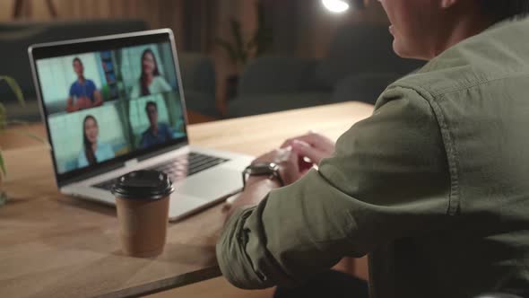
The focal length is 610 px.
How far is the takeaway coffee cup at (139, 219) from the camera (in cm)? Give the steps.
Edge pixels: (142, 169), (142, 258)
True span ≈ 13.5 cm
Span in the image = 258 − 169 = 89 px
Distance from the camera = focal length × true span / span in the image = 610 × 13.5 / 89 = 92.5 cm
